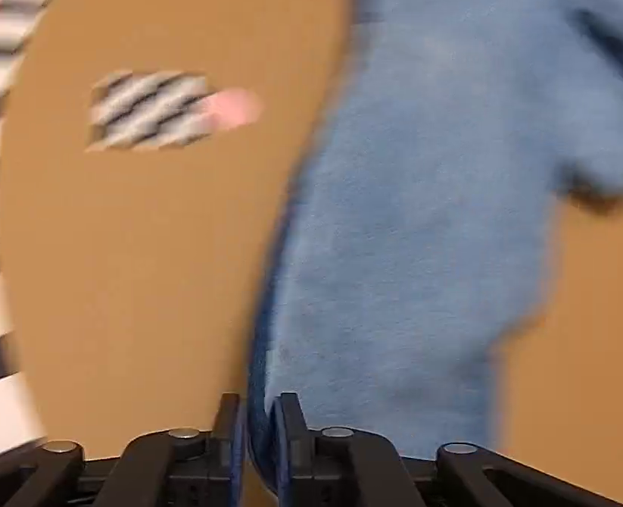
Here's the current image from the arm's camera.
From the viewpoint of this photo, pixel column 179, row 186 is 10 in away.
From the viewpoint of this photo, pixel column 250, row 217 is 10 in away.
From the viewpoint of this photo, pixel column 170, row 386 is 8 in away.
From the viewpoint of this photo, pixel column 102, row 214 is 9 in away.
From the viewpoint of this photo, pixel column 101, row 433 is 8 in away.
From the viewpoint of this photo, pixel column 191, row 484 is 4 in away.
